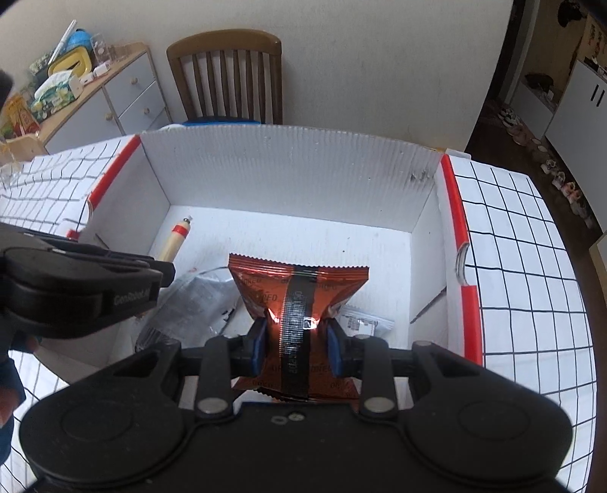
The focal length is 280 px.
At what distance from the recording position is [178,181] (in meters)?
0.27

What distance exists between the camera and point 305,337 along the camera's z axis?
0.13 meters

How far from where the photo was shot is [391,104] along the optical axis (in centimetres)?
92.5

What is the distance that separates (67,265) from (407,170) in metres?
0.24

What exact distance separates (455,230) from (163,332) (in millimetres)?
227

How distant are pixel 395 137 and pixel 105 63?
1169mm

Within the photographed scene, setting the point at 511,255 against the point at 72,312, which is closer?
the point at 72,312

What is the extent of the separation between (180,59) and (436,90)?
3.139ft

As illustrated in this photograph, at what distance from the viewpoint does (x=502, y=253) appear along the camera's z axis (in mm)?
268

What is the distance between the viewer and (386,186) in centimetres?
23.7

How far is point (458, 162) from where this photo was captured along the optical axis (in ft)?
1.14

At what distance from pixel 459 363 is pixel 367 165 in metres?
0.19

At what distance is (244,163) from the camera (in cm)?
24.5

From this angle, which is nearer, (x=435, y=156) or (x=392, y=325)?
(x=435, y=156)

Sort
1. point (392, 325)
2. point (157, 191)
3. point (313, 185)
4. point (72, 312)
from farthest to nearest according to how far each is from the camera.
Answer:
point (157, 191)
point (313, 185)
point (392, 325)
point (72, 312)

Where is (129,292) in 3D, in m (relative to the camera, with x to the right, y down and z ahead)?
(-0.071, 0.014, 0.104)

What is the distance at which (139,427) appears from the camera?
44 millimetres

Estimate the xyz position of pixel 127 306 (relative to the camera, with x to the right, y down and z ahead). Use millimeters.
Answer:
(-72, 20, 103)

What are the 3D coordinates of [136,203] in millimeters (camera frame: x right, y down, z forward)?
(-159, -54, 244)

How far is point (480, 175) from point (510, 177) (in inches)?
2.73

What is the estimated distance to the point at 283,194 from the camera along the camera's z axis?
0.27 m

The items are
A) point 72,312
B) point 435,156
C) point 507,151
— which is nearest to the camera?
point 72,312

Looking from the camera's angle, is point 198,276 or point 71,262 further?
point 198,276
